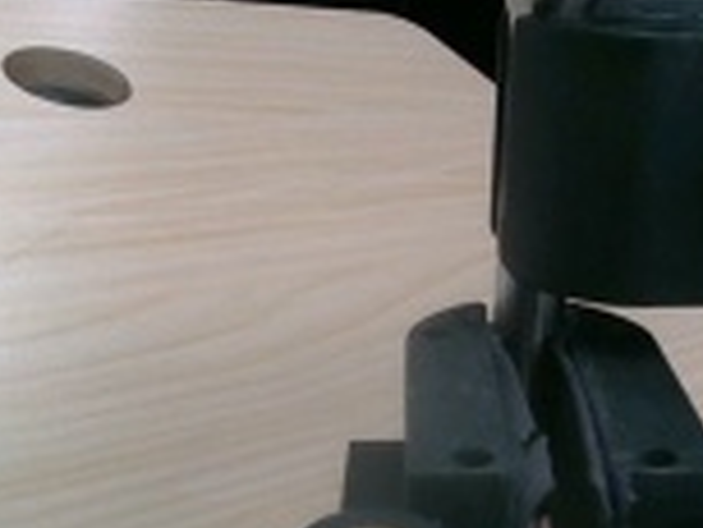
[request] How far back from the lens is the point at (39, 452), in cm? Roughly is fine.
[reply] 25 cm
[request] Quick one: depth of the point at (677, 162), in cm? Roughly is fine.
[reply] 7 cm
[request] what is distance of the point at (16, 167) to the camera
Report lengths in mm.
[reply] 347 mm
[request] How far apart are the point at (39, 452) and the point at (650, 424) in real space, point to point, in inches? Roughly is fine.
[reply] 8 in
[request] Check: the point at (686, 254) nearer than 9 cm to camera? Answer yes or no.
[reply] yes
